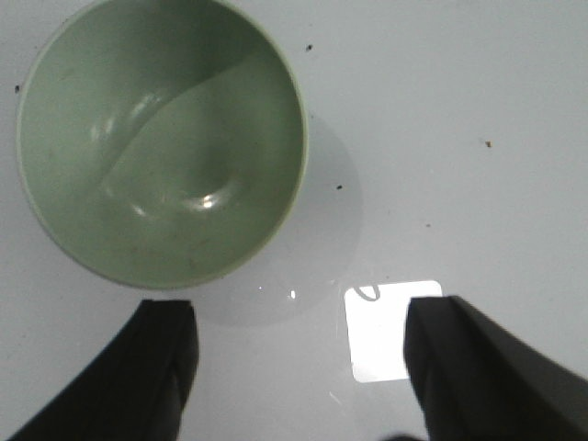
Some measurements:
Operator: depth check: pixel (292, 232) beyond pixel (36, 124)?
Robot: Yes.
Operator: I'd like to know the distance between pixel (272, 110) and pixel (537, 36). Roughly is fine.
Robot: Approximately 6 inches.
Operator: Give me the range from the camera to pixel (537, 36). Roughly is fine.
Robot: Approximately 10 inches.
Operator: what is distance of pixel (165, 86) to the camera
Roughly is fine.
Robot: Approximately 10 inches.
